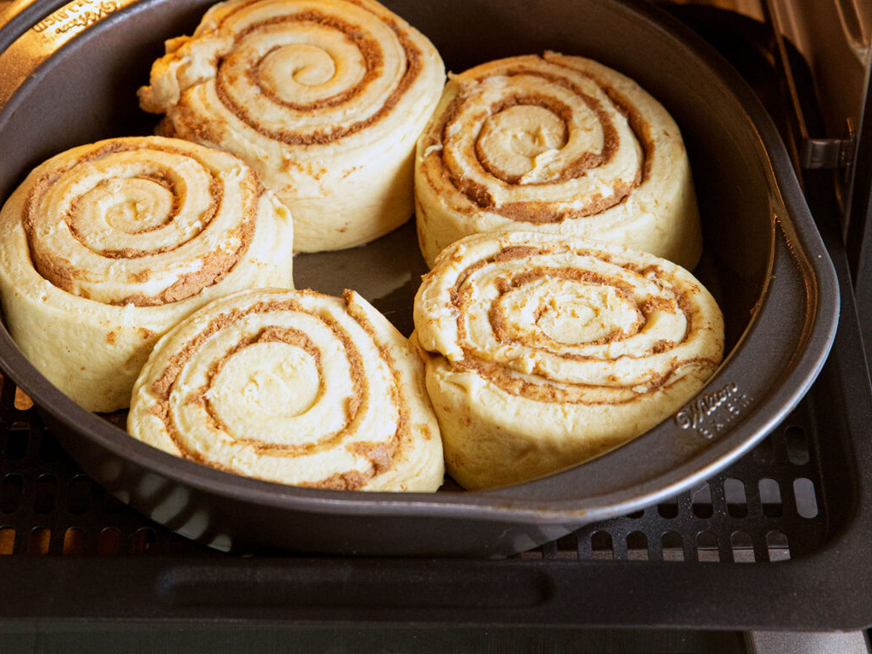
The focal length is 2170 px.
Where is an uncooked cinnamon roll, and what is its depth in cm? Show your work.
Location: (291, 394)
Edge pixels: (144, 370), (436, 422)
Span in pixels = √((436 - 144)² + (422 - 370)²) = 297 px
Actual span ≈ 7.6 cm
Depth = focal length × actual span / span in pixels = 2170 × 7.6 / 297 = 55.5 cm
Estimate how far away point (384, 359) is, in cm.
57.1
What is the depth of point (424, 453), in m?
0.552
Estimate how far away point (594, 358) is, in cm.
56.1
